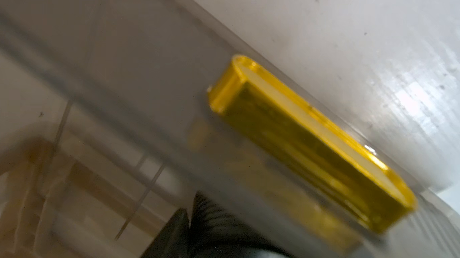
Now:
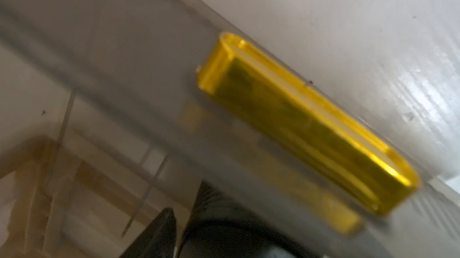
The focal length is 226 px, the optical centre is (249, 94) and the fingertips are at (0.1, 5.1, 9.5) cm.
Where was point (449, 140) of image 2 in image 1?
[440, 151]
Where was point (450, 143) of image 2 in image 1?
[441, 155]
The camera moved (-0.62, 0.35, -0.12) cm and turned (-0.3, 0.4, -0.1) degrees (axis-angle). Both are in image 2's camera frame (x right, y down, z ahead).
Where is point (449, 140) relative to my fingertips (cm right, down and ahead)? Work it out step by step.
Same point in image 1: (440, 151)
Lens distortion: small
With the camera's turn undone = (440, 151) rotated by (0.3, -0.4, 0.1) degrees = (437, 150)
Parallax in x = 437 - 449 = -12 px
Pixels from centre = 437 - 249 = 188 px
Depth = (focal length × move right - pixels from centre × move ahead) / parallax = (226 × (-0.62) - 188 × (-0.12)) / (-12) = (-140.12 - (-22.56)) / (-12) = -117.56 / (-12) = 9.8 cm
Right of the camera = (x - centre x) × depth / focal length = (449 - 249) × 9.8 / 226 = 8.7 cm
Down from the camera = (y - centre y) × depth / focal length = (140 - 94) × 9.8 / 226 = 2.0 cm
Offset = (right, down, depth) - fingertips = (8.7, 2.0, 9.8) - (0.1, 5.1, 9.5) = (8.6, -3.1, 0.3) cm
Between the fingers? no
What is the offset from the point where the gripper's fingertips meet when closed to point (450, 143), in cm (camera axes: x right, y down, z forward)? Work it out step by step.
Same point in image 1: (441, 155)
Lens distortion: small
With the camera's turn undone = (441, 155) rotated by (0.3, -0.4, 0.1) degrees = (438, 154)
Parallax in x = 438 - 450 = -12 px
Pixels from centre = 438 - 249 = 189 px
Depth = (focal length × move right - pixels from centre × move ahead) / parallax = (226 × (-0.62) - 189 × (-0.12)) / (-12) = (-140.12 - (-22.68)) / (-12) = -117.44 / (-12) = 9.8 cm
Right of the camera = (x - centre x) × depth / focal length = (450 - 249) × 9.8 / 226 = 8.7 cm
Down from the camera = (y - centre y) × depth / focal length = (143 - 94) × 9.8 / 226 = 2.1 cm
Offset = (right, down, depth) - fingertips = (8.7, 2.1, 9.8) - (0.1, 5.1, 9.5) = (8.6, -3.0, 0.3) cm
Between the fingers? no
